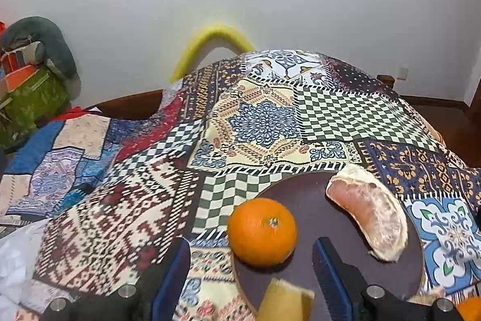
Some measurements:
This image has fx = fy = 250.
Check whether the small orange at column 262, row 229 measures more than 30 millimetres from side to side.

yes

which of the small orange at column 262, row 229 and the dark round plate at column 300, row 192 does the camera see from farther away

the dark round plate

